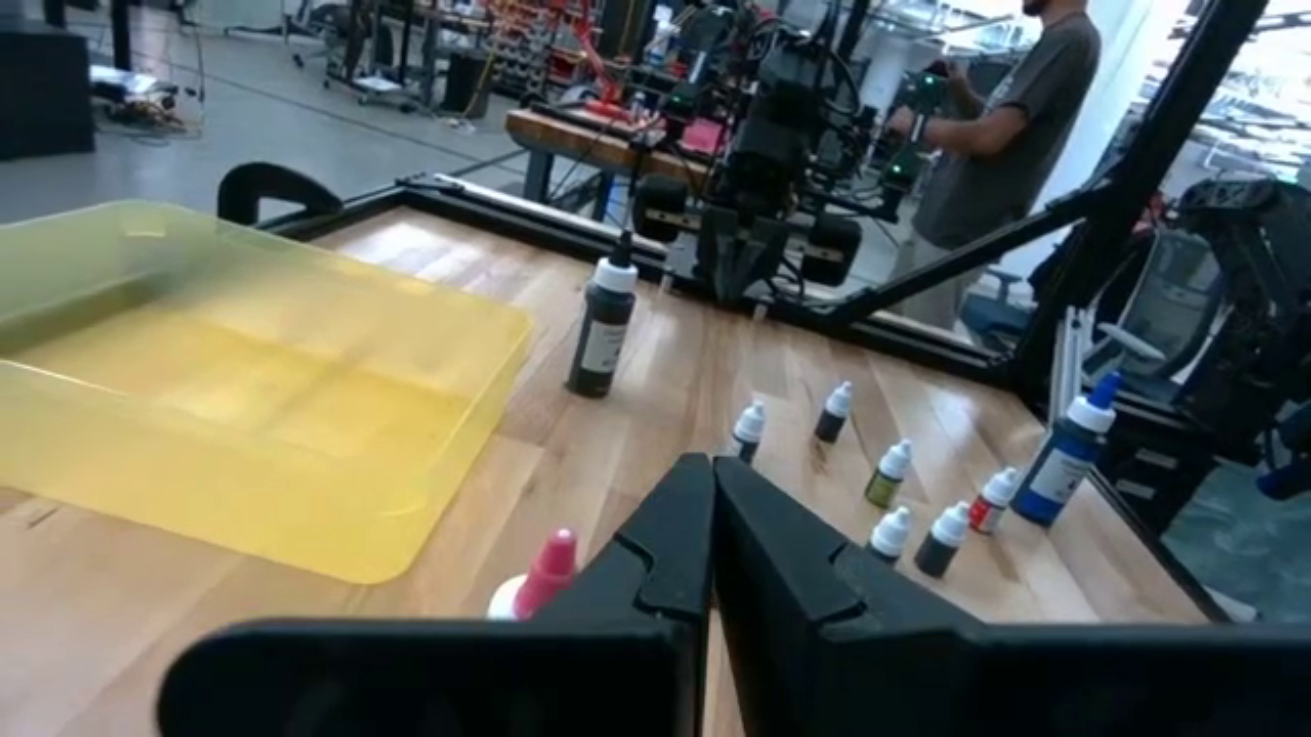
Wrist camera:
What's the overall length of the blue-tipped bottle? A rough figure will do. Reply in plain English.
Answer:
Around 12 cm long.
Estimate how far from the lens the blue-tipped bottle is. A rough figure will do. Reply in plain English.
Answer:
About 47 cm.
